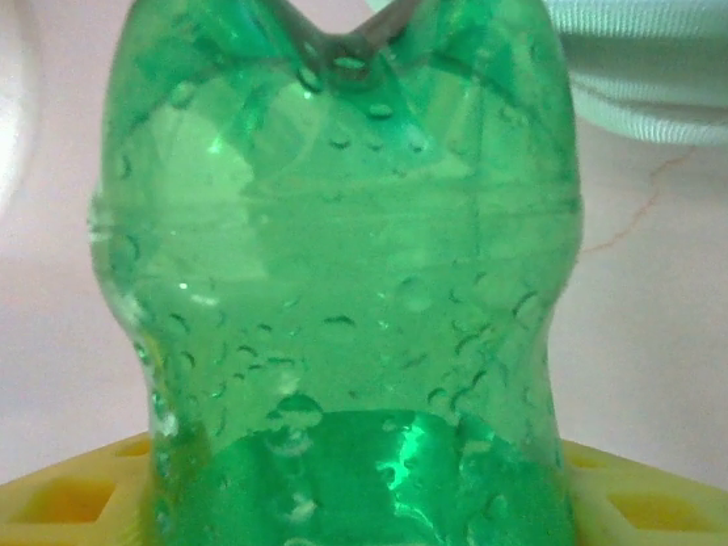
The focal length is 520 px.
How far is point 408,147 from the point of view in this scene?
0.060 meters

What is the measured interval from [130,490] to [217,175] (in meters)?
0.044

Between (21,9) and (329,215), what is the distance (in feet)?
1.244

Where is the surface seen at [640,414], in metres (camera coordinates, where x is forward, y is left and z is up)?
(0.178, -0.096, -0.049)

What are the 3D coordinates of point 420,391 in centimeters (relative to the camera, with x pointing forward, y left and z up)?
(6.0, -0.7, -1.4)

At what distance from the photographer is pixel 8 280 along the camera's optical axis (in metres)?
0.334

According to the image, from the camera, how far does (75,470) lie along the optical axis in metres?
0.075

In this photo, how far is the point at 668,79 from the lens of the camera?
132 mm

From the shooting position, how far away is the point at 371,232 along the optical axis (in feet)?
0.192

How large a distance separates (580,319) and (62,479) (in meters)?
0.167

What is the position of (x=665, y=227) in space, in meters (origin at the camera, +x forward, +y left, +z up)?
(0.175, -0.103, 0.015)

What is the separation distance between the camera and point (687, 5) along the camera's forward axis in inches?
4.06

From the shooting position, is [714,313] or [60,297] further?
[60,297]

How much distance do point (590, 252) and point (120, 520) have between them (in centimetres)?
17.0

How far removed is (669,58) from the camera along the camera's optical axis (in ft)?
0.414

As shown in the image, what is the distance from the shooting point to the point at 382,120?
6.0 centimetres

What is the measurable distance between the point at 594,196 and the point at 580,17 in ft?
0.266

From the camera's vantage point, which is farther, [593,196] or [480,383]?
[593,196]

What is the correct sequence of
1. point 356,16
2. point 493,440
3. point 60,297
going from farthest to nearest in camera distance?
point 60,297, point 356,16, point 493,440

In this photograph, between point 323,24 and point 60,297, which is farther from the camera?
point 60,297

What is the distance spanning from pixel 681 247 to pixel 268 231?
16.5cm

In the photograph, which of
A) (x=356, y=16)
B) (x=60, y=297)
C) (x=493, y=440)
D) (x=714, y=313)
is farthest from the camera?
(x=60, y=297)

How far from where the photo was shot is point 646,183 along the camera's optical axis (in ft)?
0.582
